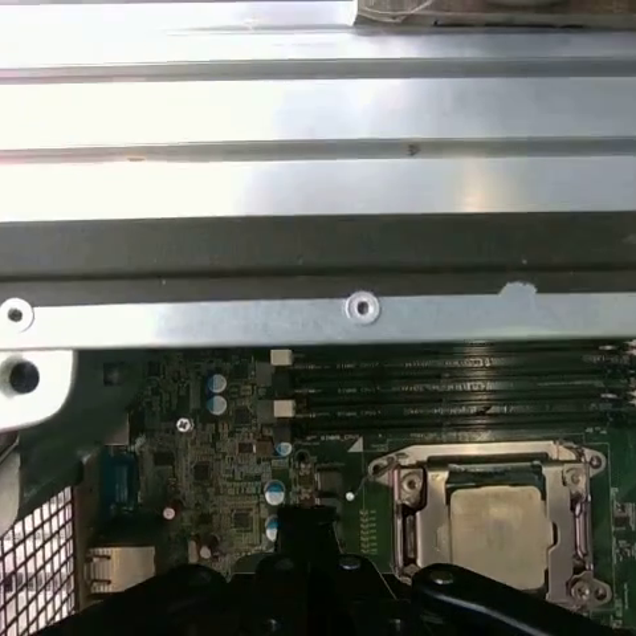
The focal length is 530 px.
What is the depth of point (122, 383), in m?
0.151
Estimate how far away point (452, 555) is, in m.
0.216
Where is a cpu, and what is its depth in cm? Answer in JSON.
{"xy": [494, 517], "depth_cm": 21.5}
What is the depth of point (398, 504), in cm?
21.8
